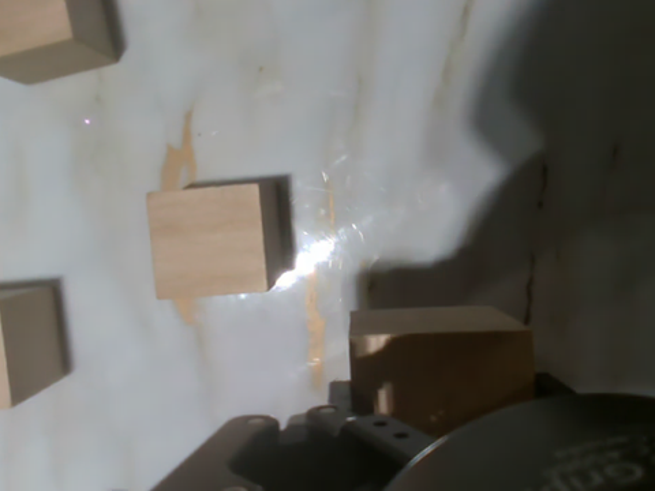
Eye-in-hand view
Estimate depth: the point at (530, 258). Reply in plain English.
The camera sees the point at (530, 258) at a depth of 30.6 centimeters.
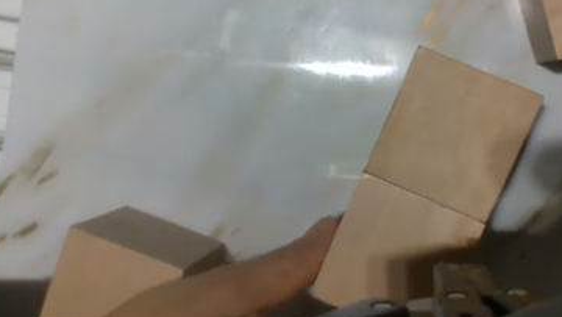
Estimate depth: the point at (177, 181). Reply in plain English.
The camera sees the point at (177, 181) at a depth of 38.8 centimeters.
